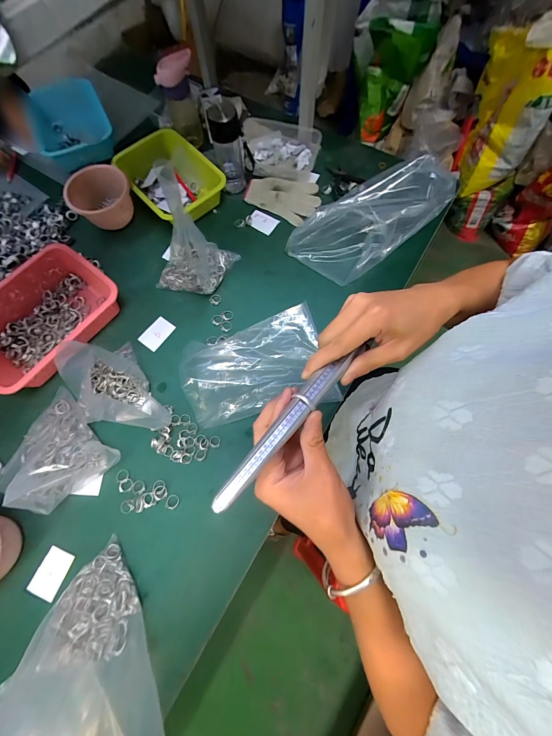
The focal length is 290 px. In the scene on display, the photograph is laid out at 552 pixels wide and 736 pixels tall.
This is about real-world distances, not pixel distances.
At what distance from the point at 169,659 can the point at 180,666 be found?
0.065 feet

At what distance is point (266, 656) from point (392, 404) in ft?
4.130

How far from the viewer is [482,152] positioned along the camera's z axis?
1.296 m

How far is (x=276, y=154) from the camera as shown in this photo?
0.823 metres

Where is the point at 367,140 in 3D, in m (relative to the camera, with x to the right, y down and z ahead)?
(0.505, -1.254, 1.573)

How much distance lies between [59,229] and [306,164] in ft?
2.301

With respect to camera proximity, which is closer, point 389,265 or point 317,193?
point 389,265

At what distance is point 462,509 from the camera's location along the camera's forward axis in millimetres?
172

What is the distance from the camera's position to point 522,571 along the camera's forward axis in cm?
14.5

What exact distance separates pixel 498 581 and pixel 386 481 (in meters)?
0.078

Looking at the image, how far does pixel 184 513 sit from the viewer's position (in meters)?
0.553

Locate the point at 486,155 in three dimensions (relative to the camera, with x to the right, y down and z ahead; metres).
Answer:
(0.942, -0.954, 1.279)

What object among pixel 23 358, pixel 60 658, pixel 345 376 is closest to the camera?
pixel 345 376

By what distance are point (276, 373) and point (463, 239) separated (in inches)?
66.42

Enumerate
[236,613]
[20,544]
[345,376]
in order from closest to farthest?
[345,376] < [20,544] < [236,613]

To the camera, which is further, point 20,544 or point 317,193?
point 317,193

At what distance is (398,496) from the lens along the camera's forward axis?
198 millimetres

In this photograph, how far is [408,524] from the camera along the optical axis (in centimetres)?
18.5

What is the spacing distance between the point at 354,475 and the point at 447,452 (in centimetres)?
12.3

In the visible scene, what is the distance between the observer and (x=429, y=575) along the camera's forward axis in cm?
16.8

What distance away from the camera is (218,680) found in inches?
39.73

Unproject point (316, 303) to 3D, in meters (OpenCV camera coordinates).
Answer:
(0.094, -0.153, 0.674)

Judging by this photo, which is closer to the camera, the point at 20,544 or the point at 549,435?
the point at 549,435
